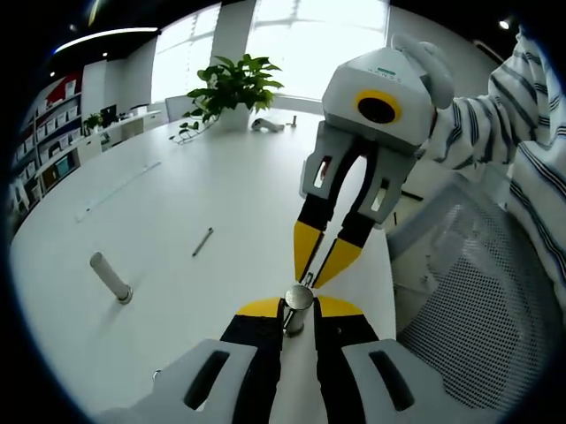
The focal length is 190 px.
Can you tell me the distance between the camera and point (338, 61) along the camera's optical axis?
1642 mm

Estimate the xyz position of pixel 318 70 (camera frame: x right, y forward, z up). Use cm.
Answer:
(28.6, 177.3, 179.7)

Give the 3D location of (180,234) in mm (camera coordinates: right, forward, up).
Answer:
(-161, 228, -25)

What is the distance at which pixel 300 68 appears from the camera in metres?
1.805

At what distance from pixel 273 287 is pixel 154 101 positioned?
4.417m

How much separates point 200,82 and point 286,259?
3.331 meters

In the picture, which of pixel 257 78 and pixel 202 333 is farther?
pixel 257 78

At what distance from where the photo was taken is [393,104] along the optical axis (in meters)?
0.078

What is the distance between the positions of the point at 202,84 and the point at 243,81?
258.1cm

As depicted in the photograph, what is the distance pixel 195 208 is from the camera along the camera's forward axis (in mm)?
277

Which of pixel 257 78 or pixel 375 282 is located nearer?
pixel 375 282

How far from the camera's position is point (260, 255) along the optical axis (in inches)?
8.81

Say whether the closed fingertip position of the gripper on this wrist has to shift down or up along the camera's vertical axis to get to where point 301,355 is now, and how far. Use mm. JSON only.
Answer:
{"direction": "down", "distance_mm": 66}

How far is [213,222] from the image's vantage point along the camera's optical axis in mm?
259

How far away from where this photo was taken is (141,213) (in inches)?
9.64

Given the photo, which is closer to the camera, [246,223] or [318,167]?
[318,167]

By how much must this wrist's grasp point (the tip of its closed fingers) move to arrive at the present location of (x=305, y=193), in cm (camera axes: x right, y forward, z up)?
(0.4, 2.6, 7.6)

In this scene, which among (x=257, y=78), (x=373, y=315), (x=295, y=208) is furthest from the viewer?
(x=257, y=78)

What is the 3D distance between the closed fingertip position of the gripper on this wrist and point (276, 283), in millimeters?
85

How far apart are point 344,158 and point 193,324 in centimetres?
20.1

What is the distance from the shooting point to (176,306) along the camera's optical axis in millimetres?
149

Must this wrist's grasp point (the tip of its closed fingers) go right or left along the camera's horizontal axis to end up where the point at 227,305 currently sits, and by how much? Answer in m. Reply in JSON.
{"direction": "left", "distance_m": 0.072}

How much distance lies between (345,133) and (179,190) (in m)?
0.321

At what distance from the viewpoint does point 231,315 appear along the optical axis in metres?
0.157

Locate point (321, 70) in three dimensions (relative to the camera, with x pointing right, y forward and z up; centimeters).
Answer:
(31.8, 176.6, 179.3)

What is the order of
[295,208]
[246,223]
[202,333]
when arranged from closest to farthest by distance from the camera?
1. [202,333]
2. [246,223]
3. [295,208]

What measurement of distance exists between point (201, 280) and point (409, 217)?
0.304 m
